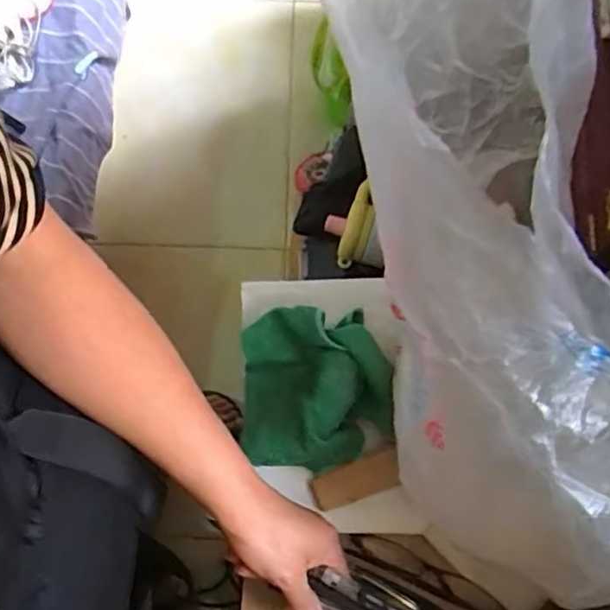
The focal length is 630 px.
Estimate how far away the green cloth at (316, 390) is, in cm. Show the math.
Endpoints: (312, 306), (312, 474)
True span ≈ 13.2 cm
Span in the image = 474 - 306 = 168 px
Depth = focal length × true span / span in the image = 630 × 13.2 / 168 = 49.5 cm
